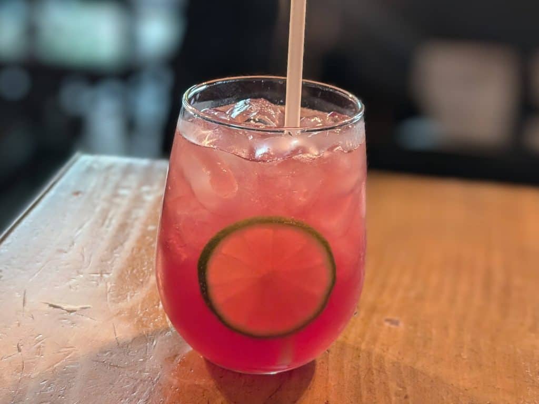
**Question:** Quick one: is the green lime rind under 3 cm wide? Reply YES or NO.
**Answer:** NO.

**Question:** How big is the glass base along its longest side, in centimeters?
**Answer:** About 4.6 cm, I think.

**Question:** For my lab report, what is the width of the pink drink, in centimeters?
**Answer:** 8.3 cm

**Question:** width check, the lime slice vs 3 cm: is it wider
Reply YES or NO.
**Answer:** YES.

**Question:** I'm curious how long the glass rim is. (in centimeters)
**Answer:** Looks like 7.5 cm.

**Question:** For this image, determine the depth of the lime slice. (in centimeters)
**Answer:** Maybe 36.7 cm.

